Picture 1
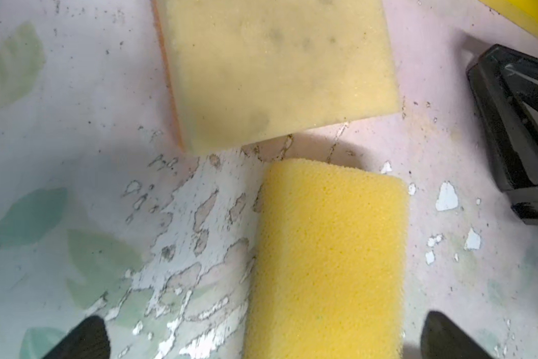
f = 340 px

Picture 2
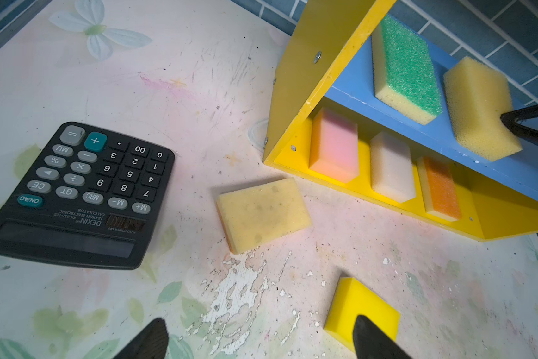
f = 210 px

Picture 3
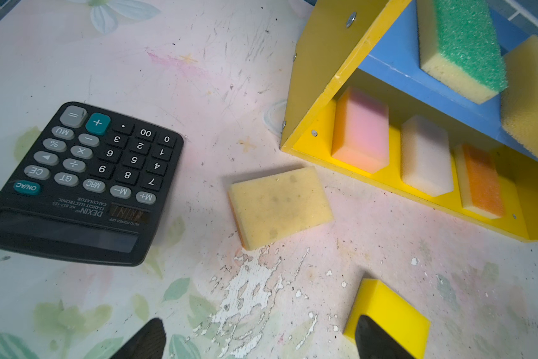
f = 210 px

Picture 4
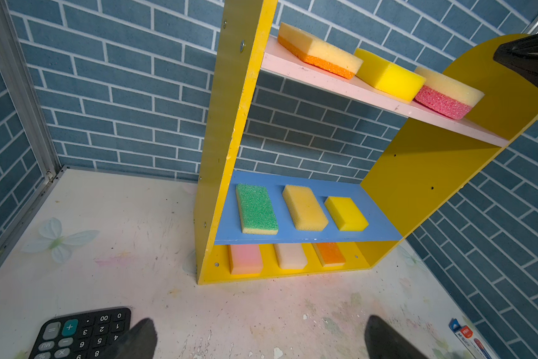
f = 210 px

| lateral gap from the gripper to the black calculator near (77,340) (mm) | 272 left |
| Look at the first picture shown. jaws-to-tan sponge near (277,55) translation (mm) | 9 right, 47 up, 88 forward |
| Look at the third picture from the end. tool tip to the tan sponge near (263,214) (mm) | 184 |
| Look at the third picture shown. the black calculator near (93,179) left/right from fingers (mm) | 146 left |
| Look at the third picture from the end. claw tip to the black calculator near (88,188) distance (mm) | 214 |
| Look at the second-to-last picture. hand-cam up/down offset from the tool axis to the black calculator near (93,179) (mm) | 19 up |
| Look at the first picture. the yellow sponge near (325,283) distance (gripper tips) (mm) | 61 |
